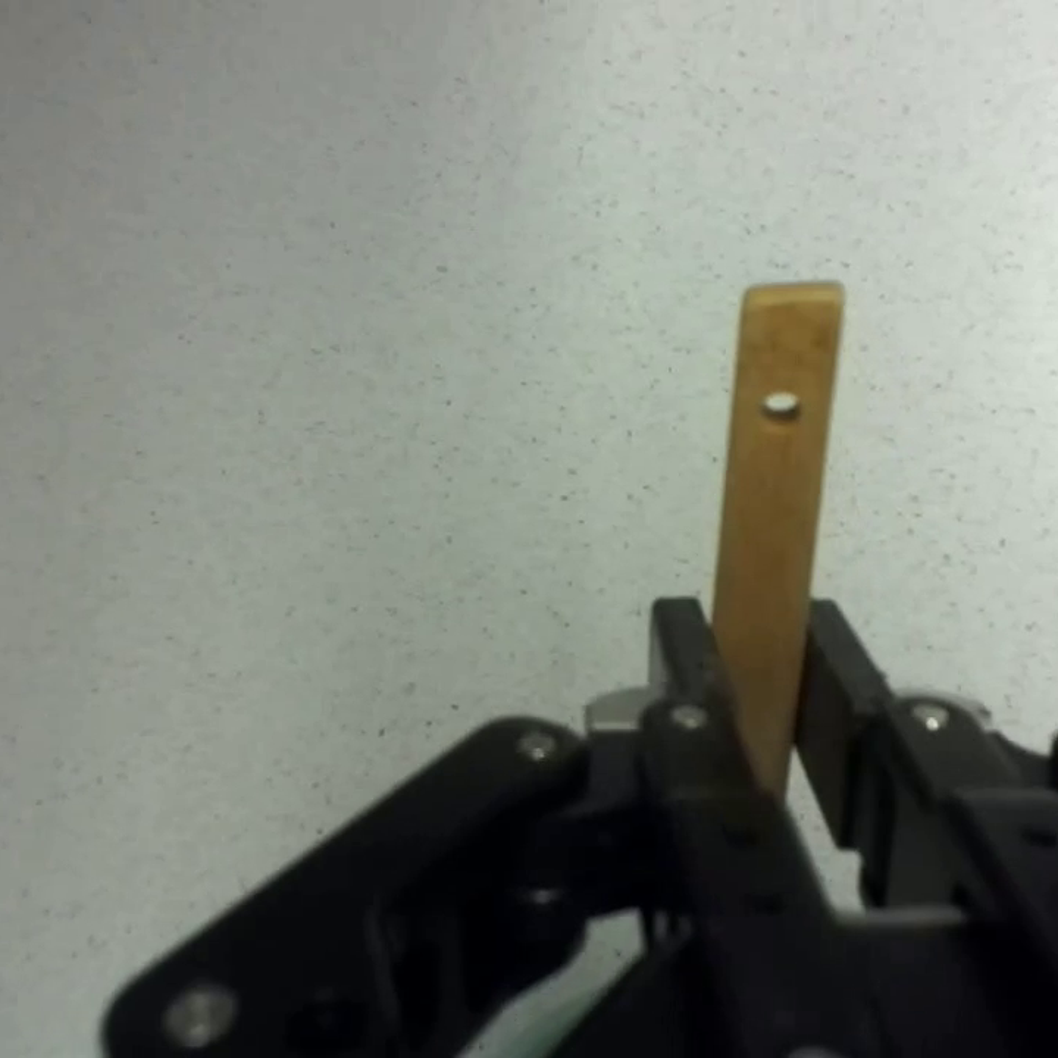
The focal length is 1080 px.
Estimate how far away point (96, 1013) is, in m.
0.40
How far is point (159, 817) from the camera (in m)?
0.41
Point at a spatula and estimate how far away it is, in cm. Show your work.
Pixel: (778, 485)
Edges: (719, 530), (816, 539)
Size in the image = √((816 − 719)² + (539 − 530)²) = 97 px
Real size ≈ 1.3 cm
Distance = focal length × real size ÷ size in the image = 1080 × 1.3 ÷ 97 = 14.5 cm
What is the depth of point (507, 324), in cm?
40.5
